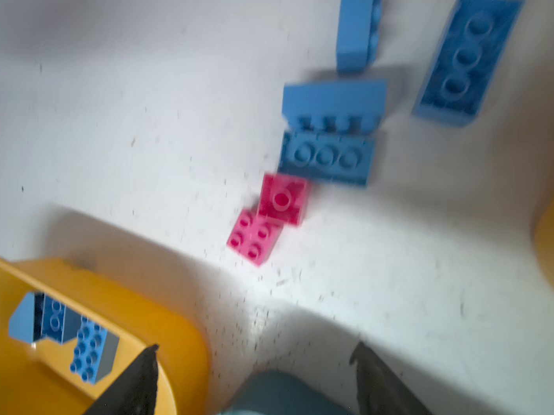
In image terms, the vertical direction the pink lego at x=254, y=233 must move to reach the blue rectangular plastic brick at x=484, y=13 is up.
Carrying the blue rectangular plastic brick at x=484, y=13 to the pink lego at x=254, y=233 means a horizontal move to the left in the frame.
